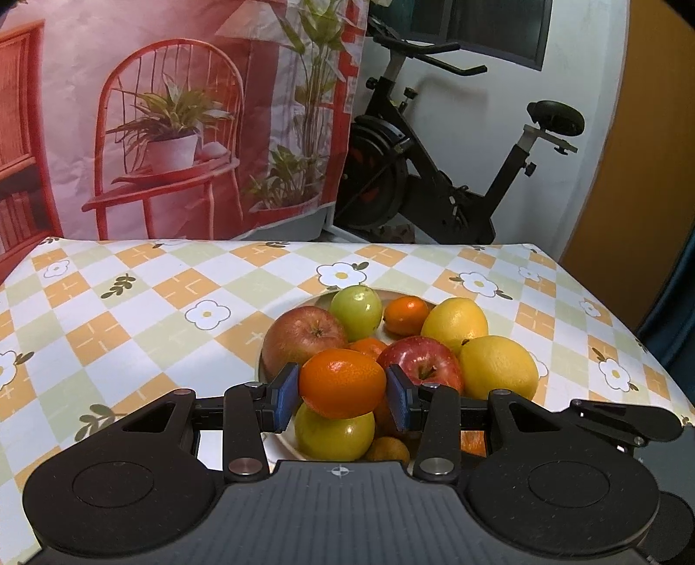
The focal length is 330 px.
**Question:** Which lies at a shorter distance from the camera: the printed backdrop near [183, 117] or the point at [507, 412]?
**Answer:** The point at [507, 412] is in front.

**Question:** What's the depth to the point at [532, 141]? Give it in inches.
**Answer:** The depth is 34.0 inches.

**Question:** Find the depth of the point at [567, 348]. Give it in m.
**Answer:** Roughly 0.310 meters from the viewpoint.

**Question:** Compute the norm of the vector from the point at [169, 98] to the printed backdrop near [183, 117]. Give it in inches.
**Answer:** Around 2.7 inches, point to point.

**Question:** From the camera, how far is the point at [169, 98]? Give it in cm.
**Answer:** Its depth is about 56.9 centimeters.

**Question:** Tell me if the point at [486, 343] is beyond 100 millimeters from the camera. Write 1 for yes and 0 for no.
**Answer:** 1

